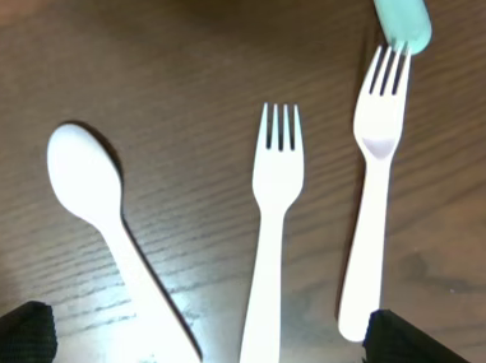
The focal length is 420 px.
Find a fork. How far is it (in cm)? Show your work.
Position in the image: (382, 97)
Endpoints: (351, 340), (387, 49)
Size in pixels = √((387 − 351)² + (340 − 49)²) = 293 px
Real size ≈ 15.9 cm
Depth = focal length × real size / size in pixels = 420 × 15.9 / 293 = 22.8 cm
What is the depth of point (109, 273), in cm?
22.9
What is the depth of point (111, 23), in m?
0.204
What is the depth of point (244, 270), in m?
0.230
